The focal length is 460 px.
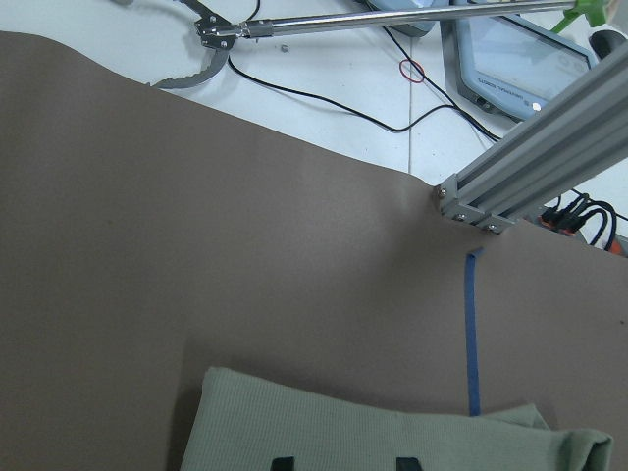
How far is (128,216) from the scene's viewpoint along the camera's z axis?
11.42 inches

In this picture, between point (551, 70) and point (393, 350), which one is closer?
point (393, 350)

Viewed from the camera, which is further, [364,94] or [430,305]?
[364,94]

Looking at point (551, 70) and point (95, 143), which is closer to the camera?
point (95, 143)

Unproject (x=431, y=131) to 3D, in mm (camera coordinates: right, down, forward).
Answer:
(156, -142, 610)

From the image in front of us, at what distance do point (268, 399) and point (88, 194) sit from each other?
169 millimetres

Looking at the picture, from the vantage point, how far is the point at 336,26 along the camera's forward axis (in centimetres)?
56.2

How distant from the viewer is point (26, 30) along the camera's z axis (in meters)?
0.43

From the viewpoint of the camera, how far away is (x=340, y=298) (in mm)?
328

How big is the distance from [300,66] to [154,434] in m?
0.45

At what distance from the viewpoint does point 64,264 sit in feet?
0.86

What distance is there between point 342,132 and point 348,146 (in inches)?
0.77

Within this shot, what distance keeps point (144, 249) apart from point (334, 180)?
0.517ft

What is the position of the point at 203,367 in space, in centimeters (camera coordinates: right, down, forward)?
(-6.6, 7.7, 27.1)

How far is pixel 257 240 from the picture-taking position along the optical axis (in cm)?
32.0

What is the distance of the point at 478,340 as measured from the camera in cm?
36.4

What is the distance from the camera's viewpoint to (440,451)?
311mm

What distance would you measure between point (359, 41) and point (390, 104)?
0.11 meters

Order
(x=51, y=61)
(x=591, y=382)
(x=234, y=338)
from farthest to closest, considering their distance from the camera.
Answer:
(x=591, y=382), (x=51, y=61), (x=234, y=338)

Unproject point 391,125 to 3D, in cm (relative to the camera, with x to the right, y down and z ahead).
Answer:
(9.8, -14.5, 58.4)

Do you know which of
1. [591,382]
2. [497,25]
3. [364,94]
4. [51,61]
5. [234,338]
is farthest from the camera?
[497,25]

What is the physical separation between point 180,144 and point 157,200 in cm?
4.9

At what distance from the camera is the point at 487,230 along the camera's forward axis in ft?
1.36
